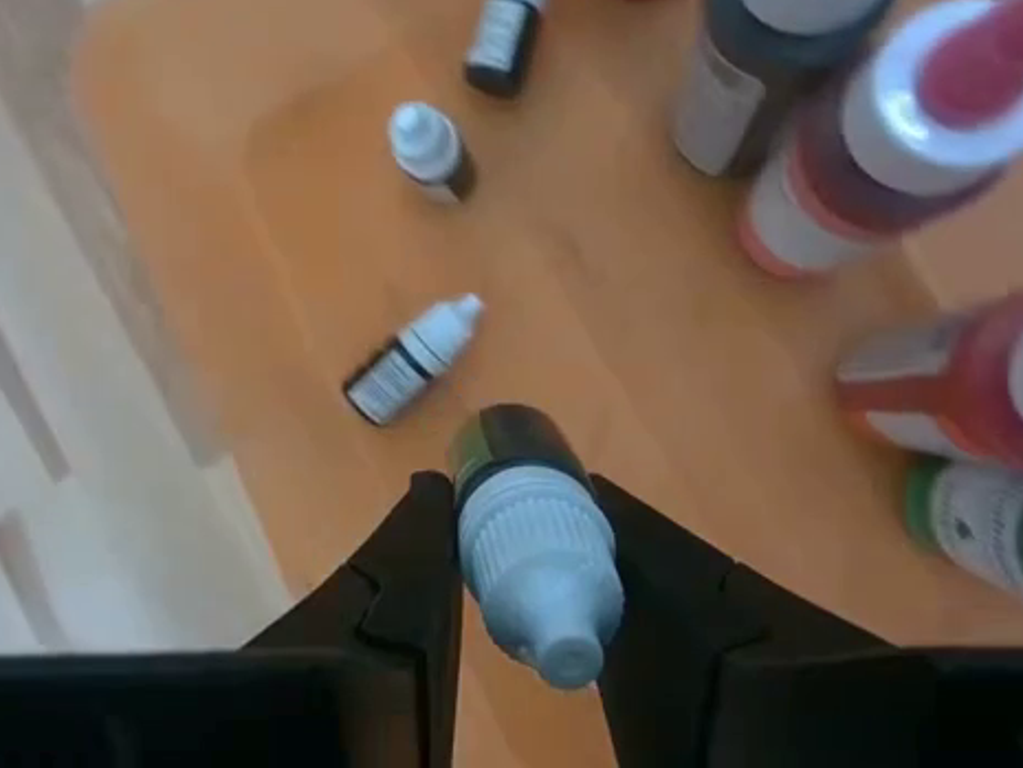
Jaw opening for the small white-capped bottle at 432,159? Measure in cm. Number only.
1.8

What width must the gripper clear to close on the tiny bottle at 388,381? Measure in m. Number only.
0.017

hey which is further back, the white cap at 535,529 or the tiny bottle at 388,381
tiny bottle

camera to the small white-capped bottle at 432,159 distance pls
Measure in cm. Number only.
18.9

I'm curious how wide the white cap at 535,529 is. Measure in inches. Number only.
0.6

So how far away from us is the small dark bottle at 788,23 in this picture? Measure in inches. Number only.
5.0

